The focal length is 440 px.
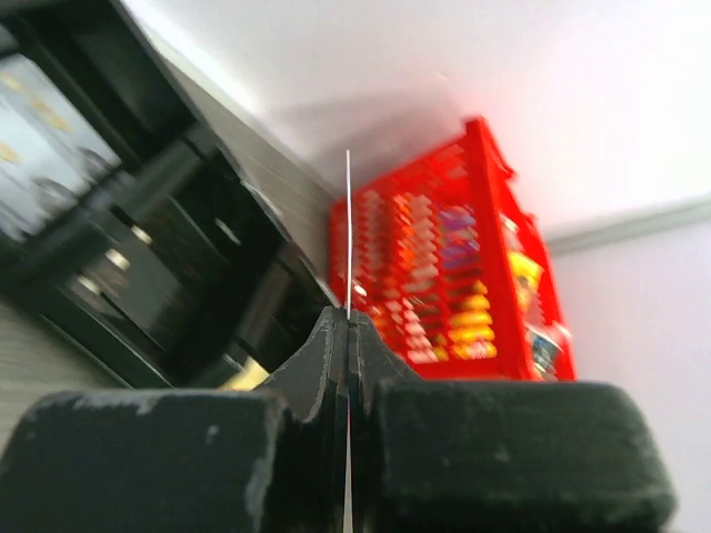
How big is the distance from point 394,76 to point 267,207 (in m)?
0.220

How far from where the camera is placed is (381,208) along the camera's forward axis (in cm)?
56.3

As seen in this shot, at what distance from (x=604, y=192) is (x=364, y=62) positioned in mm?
471

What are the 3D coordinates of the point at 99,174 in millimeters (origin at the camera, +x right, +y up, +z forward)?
(-191, 70, 321)

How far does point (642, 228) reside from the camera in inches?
30.94

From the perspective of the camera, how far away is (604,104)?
523 millimetres

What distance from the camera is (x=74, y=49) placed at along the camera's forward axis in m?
0.296

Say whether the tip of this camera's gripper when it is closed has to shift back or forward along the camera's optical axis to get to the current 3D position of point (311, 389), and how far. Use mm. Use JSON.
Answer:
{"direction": "back", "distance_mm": 68}

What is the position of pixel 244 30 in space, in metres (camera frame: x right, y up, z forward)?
(-0.108, 0.230, 0.418)

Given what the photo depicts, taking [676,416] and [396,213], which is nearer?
[396,213]

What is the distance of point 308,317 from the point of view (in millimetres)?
447

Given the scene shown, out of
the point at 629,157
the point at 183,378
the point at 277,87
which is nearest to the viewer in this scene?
the point at 183,378

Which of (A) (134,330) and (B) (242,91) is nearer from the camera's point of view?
(A) (134,330)

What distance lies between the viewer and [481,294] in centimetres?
43.4

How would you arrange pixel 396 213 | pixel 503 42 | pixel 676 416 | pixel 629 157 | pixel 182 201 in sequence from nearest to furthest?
1. pixel 182 201
2. pixel 503 42
3. pixel 396 213
4. pixel 629 157
5. pixel 676 416

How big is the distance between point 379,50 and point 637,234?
62.8 centimetres

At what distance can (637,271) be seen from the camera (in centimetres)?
77.9

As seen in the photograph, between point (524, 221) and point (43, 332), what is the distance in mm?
645

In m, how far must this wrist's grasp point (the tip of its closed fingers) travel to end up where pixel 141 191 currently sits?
0.190

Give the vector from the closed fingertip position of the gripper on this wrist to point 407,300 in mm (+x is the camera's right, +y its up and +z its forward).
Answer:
(60, -17, 340)

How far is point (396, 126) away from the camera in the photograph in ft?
1.781

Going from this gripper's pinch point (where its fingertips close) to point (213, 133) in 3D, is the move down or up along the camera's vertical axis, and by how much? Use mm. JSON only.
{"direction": "up", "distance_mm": 124}

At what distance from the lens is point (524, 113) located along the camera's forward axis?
1.745 ft

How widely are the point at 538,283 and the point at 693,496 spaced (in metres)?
0.386

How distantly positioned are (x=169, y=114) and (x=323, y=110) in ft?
0.742

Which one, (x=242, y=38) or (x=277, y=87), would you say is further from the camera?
(x=277, y=87)

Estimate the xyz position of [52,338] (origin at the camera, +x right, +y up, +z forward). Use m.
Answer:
(-0.195, -0.044, 0.277)
